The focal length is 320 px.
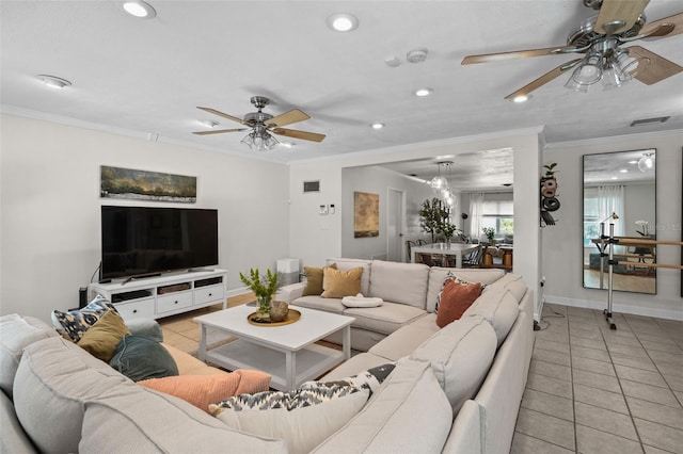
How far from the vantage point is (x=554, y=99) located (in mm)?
3174

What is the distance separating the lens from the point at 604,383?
2623mm

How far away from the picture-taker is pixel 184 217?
448cm

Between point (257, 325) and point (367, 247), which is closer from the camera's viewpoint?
point (257, 325)

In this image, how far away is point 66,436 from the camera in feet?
2.78

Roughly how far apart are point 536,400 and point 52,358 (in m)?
2.88

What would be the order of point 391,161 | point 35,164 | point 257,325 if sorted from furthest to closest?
1. point 391,161
2. point 35,164
3. point 257,325

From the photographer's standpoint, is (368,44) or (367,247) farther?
(367,247)

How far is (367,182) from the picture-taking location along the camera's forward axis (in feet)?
21.8

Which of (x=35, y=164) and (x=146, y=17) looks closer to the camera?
(x=146, y=17)

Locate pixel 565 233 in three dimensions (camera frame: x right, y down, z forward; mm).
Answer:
(3506, 109, 4996)

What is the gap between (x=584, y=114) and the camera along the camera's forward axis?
3.62 metres

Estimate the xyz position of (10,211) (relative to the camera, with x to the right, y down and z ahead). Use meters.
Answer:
(-3.48, -0.16, 3.35)

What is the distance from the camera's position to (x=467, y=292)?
2.53m

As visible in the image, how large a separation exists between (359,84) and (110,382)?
2.66m

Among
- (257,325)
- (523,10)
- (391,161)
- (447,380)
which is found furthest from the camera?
(391,161)

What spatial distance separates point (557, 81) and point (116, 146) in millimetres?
4991

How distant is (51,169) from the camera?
3.61 m

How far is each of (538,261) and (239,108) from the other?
407 centimetres

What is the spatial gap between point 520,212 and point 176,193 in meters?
4.82

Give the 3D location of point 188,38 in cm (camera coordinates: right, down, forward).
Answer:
(-101, -124, 209)

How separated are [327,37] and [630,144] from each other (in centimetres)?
488

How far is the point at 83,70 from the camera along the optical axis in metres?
2.54
